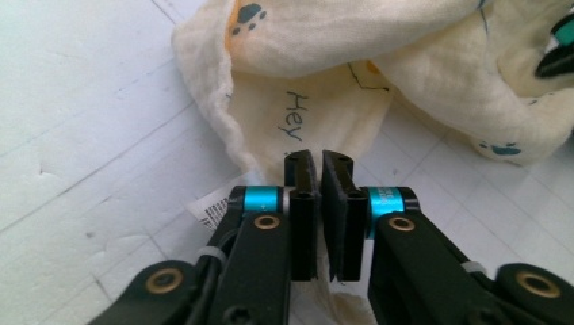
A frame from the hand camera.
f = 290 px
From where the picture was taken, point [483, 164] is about 13.2 cm away.
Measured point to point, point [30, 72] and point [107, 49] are 3.0 cm apart.
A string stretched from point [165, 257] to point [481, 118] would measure 12.5 cm.
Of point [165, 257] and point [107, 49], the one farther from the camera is point [107, 49].
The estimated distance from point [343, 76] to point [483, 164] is 7.6 cm.
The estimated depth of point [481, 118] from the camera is 11.1 cm.
